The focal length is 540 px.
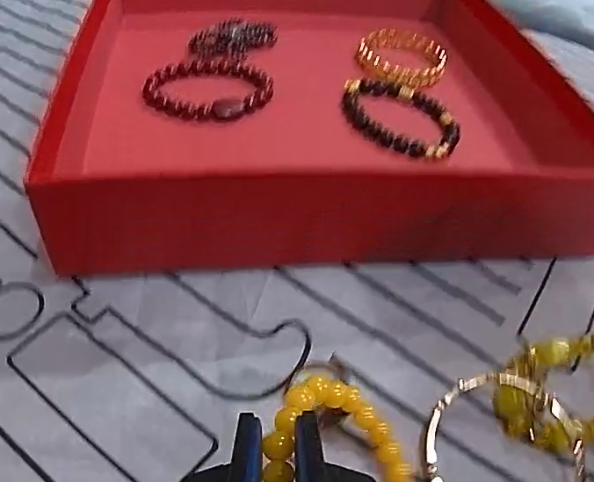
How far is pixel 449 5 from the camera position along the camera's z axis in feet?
1.182

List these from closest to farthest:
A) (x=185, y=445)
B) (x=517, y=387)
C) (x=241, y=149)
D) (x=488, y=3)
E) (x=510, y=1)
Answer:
(x=185, y=445), (x=517, y=387), (x=241, y=149), (x=488, y=3), (x=510, y=1)

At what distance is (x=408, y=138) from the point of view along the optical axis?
0.858 feet

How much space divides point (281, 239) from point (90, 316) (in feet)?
0.241

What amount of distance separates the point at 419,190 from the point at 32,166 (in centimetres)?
12.7

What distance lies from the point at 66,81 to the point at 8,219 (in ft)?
0.208

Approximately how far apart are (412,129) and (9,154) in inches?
8.06

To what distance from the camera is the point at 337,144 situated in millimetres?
261

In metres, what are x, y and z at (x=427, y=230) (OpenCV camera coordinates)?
(0.049, -0.004, 0.198)

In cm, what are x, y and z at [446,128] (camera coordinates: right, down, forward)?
(7.9, -6.0, 27.4)

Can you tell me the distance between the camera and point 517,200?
190mm

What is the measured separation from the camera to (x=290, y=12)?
1.181ft

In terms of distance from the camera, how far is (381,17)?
14.65 inches

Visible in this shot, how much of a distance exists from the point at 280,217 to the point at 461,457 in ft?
0.329

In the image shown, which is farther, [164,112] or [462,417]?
[164,112]

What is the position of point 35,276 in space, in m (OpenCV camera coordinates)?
(-0.100, 0.012, 0.190)

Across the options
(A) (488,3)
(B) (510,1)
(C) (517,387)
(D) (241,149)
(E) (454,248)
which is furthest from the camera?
(B) (510,1)

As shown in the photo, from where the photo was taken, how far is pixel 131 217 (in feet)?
0.559

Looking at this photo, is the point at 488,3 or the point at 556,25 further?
the point at 556,25

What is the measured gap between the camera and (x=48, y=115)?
0.177 metres

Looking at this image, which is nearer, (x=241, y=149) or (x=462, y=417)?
(x=462, y=417)

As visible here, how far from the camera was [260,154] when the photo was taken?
0.815ft

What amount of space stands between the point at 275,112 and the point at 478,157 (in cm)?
10.7
